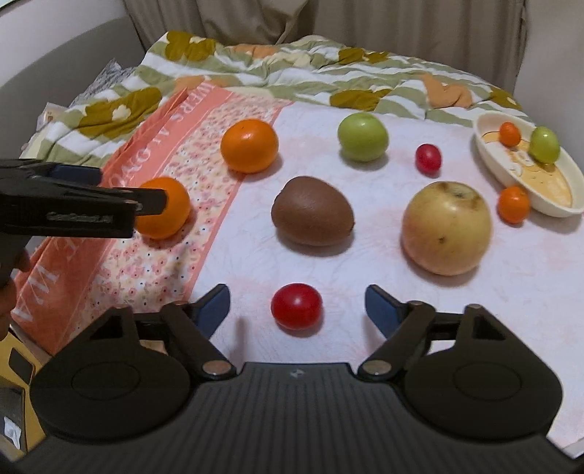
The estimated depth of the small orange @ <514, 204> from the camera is 8.0 inches.
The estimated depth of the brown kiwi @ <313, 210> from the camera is 7.7 inches.
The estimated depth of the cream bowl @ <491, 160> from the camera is 9.3 inches.
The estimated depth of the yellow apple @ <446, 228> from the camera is 6.3 inches.
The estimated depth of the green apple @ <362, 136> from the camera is 9.8 inches.
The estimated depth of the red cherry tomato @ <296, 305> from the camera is 6.4 inches.
